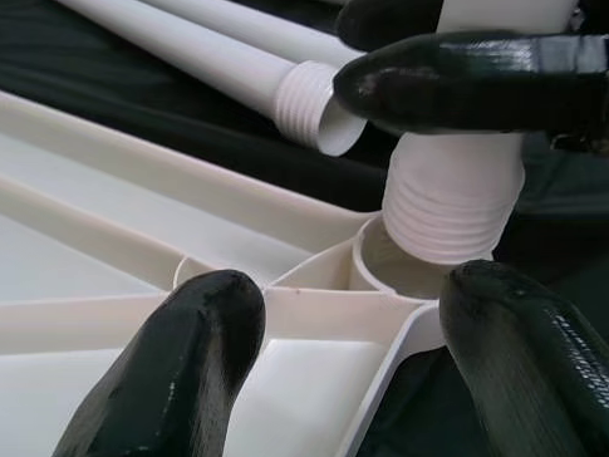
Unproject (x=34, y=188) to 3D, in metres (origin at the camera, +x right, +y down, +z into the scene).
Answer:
(-0.123, -0.018, 0.230)

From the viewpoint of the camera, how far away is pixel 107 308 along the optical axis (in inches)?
7.21

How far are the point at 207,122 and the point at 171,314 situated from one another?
224mm

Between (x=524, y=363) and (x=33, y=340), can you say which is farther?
(x=33, y=340)

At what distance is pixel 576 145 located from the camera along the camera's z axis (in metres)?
0.13

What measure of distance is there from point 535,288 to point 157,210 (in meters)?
0.18

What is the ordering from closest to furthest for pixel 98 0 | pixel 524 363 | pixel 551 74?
pixel 524 363 → pixel 551 74 → pixel 98 0

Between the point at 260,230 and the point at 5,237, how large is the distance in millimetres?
112

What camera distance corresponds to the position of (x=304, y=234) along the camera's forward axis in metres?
0.21

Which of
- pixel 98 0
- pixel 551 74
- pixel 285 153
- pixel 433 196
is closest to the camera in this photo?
pixel 551 74

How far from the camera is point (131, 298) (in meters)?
0.18

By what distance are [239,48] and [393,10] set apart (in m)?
0.14

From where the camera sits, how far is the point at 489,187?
16.1 cm

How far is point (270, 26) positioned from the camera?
314mm

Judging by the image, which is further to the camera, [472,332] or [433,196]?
[433,196]

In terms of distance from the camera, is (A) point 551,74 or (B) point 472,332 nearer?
(B) point 472,332

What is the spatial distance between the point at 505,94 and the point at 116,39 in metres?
0.34

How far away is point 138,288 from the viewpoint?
0.20 metres

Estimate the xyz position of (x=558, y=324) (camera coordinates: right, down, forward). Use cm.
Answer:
(3.4, 1.3, 6.7)

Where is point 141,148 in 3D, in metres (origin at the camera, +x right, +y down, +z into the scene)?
(-0.075, -0.036, 0.235)

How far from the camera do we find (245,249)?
210mm

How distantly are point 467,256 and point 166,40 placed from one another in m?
0.24

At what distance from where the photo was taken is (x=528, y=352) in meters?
0.07
